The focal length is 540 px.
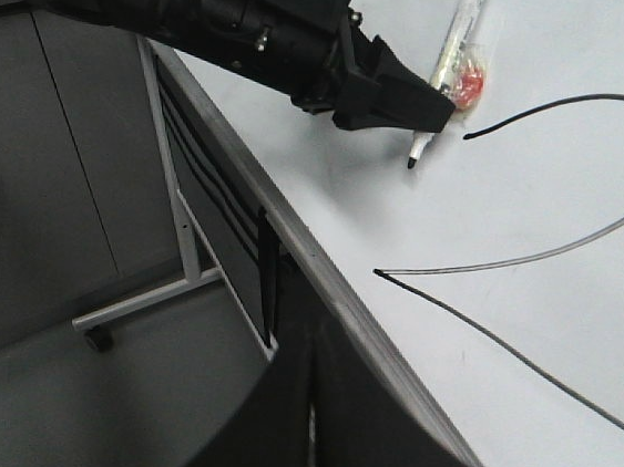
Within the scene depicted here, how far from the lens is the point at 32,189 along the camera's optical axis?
1088 mm

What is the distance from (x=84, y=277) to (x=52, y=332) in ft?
0.666

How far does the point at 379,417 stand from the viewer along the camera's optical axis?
0.077 metres

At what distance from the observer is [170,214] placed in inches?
51.47

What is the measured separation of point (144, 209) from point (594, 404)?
3.704 feet

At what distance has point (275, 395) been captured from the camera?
0.083 m

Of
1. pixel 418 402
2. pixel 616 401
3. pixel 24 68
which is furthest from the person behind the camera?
pixel 24 68

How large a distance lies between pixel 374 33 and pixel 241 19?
0.564 feet

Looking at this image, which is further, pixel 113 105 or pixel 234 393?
pixel 234 393

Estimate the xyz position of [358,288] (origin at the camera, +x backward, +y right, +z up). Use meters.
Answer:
(-0.379, 0.032, -0.038)

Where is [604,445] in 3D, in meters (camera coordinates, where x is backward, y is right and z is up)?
(-0.270, 0.143, -0.103)

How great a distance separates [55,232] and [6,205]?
134 millimetres

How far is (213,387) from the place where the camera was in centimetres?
136.4

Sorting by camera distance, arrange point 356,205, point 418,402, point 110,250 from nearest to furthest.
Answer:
point 418,402, point 356,205, point 110,250

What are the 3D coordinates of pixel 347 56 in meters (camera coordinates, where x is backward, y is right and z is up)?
(-0.284, 0.019, 0.093)

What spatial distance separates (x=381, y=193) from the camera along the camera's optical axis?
38.4 cm

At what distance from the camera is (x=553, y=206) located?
0.307m

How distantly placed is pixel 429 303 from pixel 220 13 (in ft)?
0.690

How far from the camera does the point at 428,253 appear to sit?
0.352m

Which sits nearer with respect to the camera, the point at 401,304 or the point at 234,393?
the point at 401,304

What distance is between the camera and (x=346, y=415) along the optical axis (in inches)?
3.05

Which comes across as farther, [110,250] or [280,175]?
[110,250]

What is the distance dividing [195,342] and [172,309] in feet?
0.431
